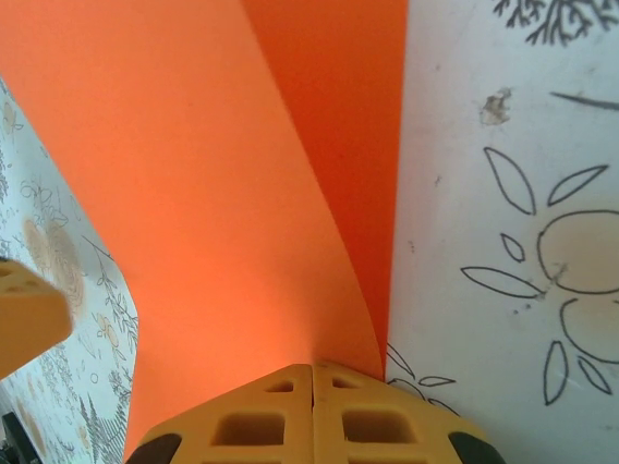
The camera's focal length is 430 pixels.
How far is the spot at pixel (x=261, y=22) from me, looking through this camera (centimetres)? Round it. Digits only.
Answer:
8
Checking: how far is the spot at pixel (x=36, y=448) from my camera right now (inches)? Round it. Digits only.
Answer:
16
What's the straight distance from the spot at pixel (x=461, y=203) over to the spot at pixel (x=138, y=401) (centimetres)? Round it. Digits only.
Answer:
16
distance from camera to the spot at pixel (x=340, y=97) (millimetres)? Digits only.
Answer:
70
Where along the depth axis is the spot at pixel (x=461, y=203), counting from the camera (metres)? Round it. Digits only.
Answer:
0.06
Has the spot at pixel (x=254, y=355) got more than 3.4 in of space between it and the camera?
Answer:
yes
